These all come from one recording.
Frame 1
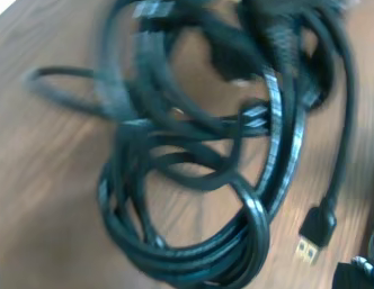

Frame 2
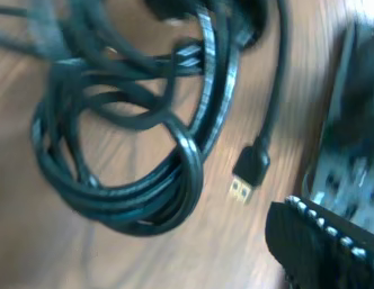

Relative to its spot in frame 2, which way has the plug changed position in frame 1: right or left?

right

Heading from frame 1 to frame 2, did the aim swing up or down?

down

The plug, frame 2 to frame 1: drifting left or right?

right

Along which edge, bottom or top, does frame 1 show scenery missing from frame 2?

top

